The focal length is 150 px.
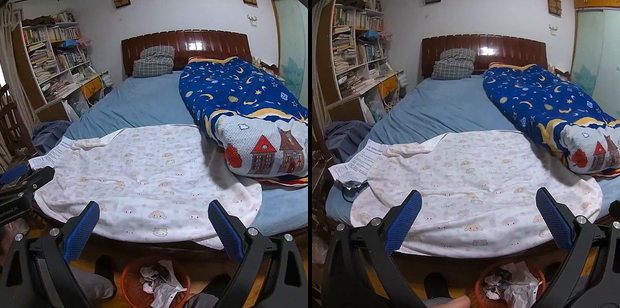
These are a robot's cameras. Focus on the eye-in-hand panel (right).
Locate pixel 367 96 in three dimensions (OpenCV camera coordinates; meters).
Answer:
(-1.010, -0.573, 1.148)

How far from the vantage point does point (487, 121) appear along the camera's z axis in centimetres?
75.8

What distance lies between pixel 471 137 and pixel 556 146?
35.6 cm

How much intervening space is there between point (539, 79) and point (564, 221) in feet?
4.819

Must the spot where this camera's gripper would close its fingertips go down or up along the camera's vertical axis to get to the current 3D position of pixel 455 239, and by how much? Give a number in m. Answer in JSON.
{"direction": "down", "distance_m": 0.149}

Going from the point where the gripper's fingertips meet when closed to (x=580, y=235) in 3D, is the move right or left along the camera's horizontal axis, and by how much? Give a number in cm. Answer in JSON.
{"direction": "right", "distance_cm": 5.1}

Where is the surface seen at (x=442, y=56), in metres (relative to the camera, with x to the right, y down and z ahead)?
(-0.321, -1.235, 1.546)

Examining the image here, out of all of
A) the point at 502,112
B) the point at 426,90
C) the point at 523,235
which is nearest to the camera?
the point at 523,235

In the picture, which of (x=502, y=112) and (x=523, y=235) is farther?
(x=502, y=112)

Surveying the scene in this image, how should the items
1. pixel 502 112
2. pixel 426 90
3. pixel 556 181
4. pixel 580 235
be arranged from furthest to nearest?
pixel 426 90
pixel 502 112
pixel 556 181
pixel 580 235

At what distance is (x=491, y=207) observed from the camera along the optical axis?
0.339m

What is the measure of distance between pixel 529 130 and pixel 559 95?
16.96 inches

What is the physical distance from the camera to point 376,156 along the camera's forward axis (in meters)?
0.554

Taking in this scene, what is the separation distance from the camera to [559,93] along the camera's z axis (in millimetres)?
752

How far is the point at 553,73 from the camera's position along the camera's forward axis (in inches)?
68.28

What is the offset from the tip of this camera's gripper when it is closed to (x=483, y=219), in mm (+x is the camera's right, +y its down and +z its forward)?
(26, 107, 163)

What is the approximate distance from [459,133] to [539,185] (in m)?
0.408

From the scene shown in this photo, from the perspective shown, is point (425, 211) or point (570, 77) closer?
point (425, 211)

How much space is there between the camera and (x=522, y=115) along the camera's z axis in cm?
65.7

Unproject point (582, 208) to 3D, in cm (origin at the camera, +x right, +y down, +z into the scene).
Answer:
(29.8, 14.3, 27.1)

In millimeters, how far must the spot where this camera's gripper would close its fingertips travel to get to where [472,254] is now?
227

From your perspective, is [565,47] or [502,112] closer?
[502,112]

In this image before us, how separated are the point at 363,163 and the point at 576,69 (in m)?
2.905

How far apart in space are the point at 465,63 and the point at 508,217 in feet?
5.425

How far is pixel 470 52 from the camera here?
4.958 feet

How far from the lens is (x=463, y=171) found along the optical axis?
19.05 inches

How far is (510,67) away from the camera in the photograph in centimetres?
146.3
